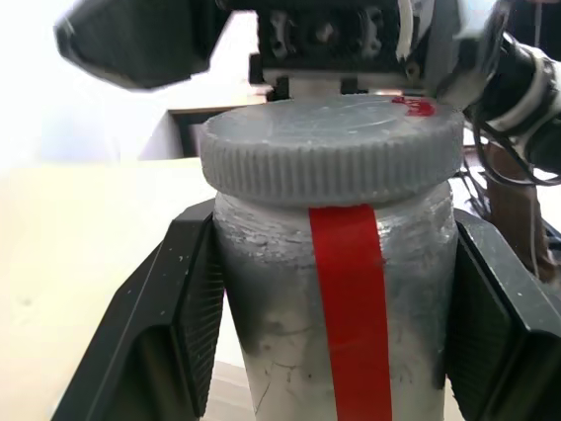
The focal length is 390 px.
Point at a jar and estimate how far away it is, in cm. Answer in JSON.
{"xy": [334, 284], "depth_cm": 6.2}
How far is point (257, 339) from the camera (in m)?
0.074
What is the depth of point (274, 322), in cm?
6.9
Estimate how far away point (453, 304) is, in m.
0.075
